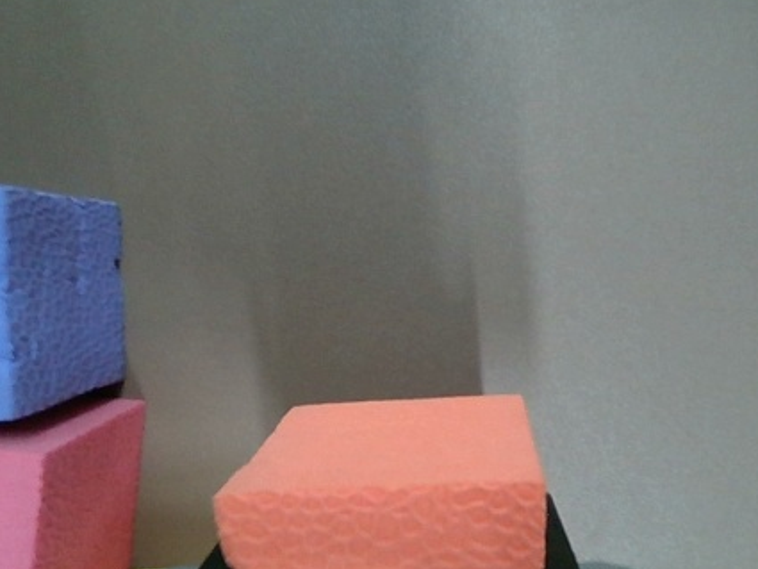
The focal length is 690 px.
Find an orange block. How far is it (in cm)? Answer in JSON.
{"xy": [380, 525], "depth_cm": 11.7}
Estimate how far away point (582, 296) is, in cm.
22.6
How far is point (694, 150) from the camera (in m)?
0.226
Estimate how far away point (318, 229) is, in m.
0.226
